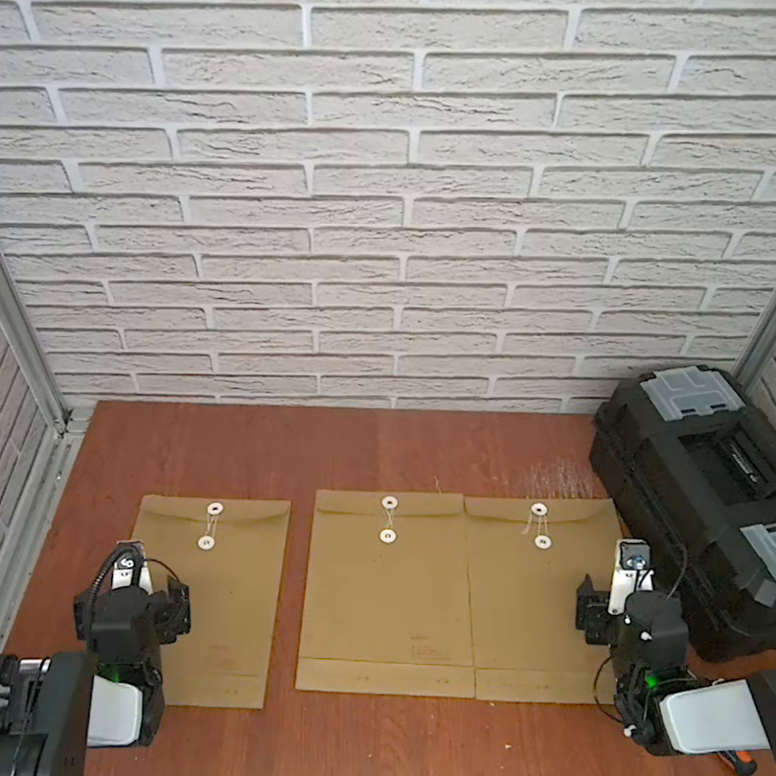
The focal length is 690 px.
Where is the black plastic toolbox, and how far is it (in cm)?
(694, 474), 93.9 cm
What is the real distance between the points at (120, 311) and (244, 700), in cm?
64.0
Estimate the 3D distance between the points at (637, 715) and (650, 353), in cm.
67.7
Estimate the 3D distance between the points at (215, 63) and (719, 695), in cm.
87.1
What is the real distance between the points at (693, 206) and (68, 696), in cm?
98.7
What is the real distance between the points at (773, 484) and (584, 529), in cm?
27.1
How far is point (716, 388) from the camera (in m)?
1.027
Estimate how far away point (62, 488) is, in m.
1.141
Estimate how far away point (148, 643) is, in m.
0.762
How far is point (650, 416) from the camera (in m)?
1.006
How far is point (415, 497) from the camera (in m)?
1.121
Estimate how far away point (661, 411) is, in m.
1.000
